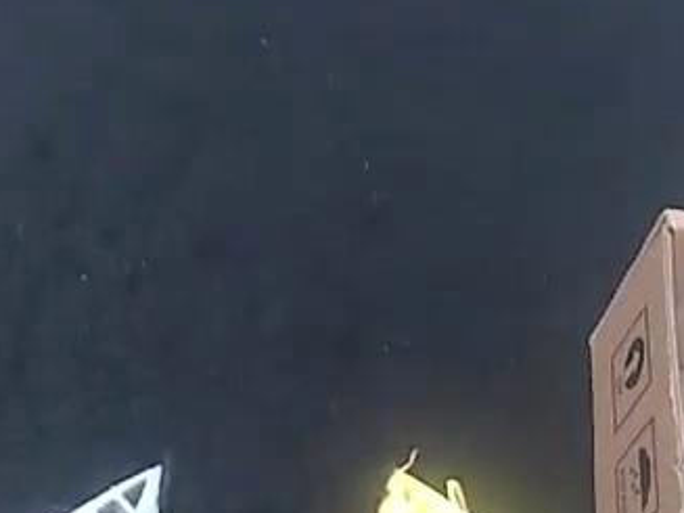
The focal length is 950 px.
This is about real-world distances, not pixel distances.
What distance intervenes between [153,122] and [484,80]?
0.352 ft

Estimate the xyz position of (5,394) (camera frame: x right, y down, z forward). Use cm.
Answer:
(-8.2, 3.3, 22.4)

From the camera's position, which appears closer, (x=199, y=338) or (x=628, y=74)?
(x=199, y=338)

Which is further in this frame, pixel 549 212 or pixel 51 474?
pixel 549 212

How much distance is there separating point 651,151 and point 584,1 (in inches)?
2.74

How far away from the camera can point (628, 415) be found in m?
0.220

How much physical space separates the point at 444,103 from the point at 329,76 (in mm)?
37

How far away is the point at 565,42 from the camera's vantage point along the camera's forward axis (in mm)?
330

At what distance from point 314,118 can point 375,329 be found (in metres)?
0.076

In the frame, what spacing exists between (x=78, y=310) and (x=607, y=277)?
0.480ft

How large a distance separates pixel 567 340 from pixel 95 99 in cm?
15.4

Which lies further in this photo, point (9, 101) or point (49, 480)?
point (9, 101)

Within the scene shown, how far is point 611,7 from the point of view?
0.345m

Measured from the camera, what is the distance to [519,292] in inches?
10.49

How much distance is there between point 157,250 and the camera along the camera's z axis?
0.255 m

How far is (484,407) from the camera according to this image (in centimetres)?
24.4

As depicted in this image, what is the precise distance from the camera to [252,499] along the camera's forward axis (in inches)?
8.66

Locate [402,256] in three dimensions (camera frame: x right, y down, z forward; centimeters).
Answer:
(1.7, 0.0, 26.7)

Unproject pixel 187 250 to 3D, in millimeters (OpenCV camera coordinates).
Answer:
(-42, -2, 256)

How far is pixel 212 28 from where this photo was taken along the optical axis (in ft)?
1.021

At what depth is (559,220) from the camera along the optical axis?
0.931 ft
